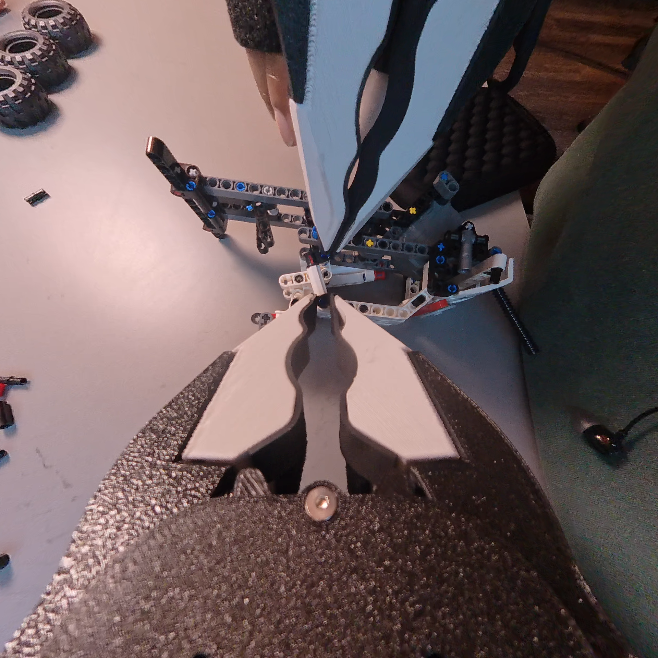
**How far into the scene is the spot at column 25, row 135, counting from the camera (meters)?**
0.254

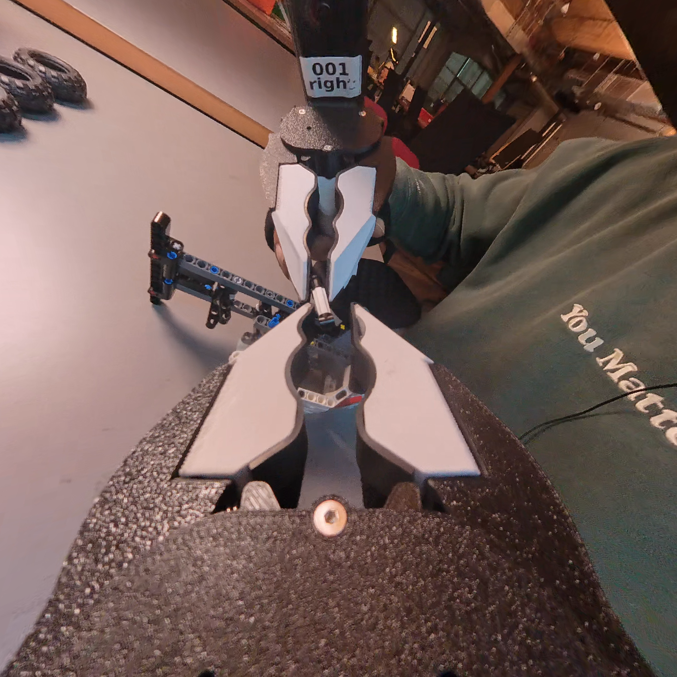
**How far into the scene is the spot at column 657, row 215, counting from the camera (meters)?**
0.241

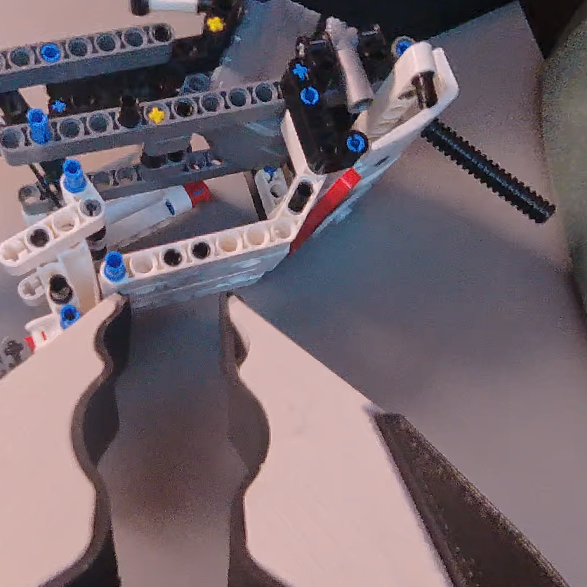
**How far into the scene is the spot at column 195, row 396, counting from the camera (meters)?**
0.181

